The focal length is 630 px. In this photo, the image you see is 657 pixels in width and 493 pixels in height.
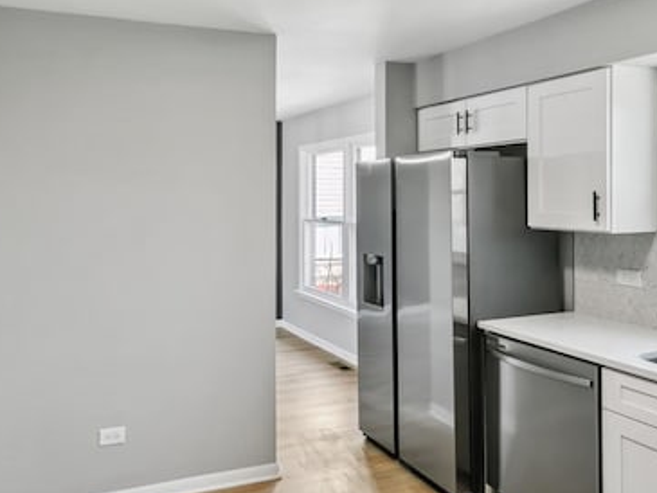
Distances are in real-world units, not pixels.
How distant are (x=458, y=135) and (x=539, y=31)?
0.74m

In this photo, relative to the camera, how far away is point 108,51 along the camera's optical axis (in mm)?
3050

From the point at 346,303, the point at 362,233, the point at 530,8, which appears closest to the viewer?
the point at 530,8

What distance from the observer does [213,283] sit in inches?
131

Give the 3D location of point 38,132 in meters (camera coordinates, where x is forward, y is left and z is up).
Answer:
(2.90, 1.40, 0.55)

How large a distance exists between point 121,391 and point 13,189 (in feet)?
3.74

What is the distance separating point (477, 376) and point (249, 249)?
1.38 metres

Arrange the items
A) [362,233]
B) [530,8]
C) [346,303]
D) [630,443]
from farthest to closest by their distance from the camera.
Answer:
[346,303], [362,233], [530,8], [630,443]

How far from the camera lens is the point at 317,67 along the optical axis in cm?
445

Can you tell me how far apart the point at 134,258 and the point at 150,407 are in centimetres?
79

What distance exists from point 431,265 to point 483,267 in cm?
26

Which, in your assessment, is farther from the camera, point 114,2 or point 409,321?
point 409,321

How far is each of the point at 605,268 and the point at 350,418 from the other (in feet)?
6.68

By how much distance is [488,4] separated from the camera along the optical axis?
3129 millimetres

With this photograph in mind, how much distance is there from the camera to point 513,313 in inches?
135

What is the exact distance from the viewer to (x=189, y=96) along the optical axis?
3.25 meters

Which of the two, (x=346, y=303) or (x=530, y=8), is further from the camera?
(x=346, y=303)

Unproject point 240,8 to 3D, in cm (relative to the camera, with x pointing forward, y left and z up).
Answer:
(299, 43, 114)

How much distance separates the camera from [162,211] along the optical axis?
10.5 feet

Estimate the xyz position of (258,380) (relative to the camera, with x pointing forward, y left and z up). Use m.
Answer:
(3.45, 0.40, -0.75)

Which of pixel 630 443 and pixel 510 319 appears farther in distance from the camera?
pixel 510 319

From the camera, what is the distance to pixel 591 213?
10.1 ft

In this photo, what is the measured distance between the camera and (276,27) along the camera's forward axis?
132 inches
